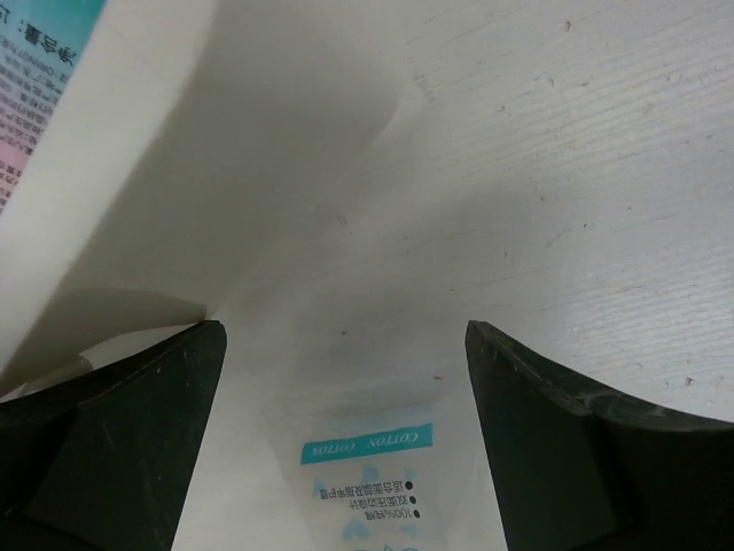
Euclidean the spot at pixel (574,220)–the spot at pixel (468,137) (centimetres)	5.2
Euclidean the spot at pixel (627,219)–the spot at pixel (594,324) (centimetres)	4.1
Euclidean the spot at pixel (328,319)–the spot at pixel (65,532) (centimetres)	14.7
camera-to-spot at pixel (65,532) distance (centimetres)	7.4
